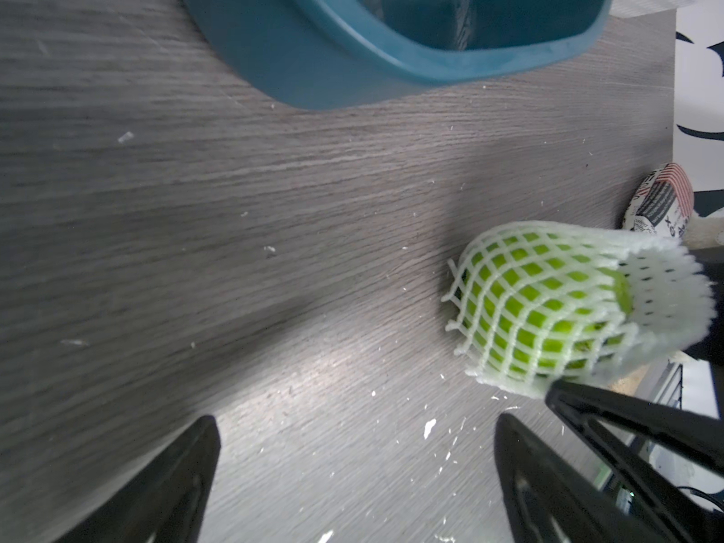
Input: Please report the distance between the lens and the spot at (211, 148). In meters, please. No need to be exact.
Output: 0.10 meters
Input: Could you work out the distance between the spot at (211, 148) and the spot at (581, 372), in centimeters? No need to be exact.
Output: 16 centimeters
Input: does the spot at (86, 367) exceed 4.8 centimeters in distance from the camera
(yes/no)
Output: yes
